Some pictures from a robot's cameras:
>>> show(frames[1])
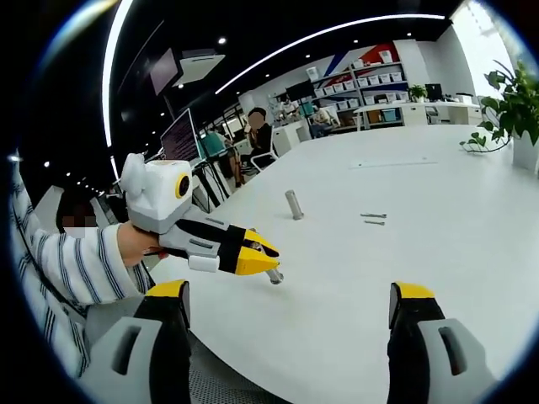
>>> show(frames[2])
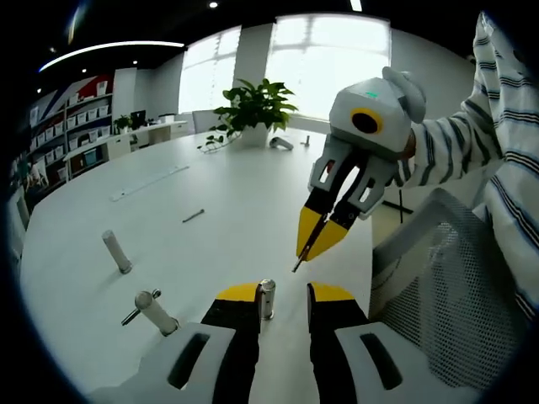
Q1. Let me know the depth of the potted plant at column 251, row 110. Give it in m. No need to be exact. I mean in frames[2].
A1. Estimated at 0.8 metres.

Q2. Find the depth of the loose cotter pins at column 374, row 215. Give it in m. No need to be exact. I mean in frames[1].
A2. It's 0.3 metres away.

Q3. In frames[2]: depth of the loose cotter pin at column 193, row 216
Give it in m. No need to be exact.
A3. Somewhere near 0.3 metres.

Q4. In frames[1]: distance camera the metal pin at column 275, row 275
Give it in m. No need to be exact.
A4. 0.2 metres from the camera.

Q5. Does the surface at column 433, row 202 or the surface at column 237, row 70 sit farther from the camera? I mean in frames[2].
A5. The surface at column 237, row 70 is deeper.

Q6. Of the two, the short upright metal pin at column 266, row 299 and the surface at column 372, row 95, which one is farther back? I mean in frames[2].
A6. The more distant is the short upright metal pin at column 266, row 299.

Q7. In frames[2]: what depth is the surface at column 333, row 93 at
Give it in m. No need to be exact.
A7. 2.0 metres.

